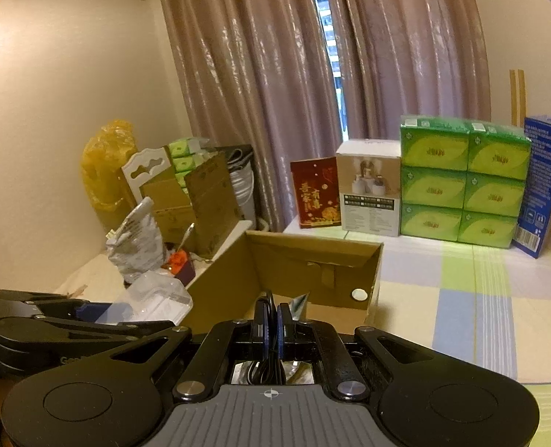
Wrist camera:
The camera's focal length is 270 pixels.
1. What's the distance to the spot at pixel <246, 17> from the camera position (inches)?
roughly 49 inches
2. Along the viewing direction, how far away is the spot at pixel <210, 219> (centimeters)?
roughly 122 centimeters
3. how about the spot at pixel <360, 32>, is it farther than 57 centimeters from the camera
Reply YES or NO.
YES
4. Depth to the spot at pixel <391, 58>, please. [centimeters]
roughly 109 centimeters
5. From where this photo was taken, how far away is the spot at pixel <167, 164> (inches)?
roughly 56 inches
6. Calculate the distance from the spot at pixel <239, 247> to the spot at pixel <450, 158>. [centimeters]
roughly 41 centimeters
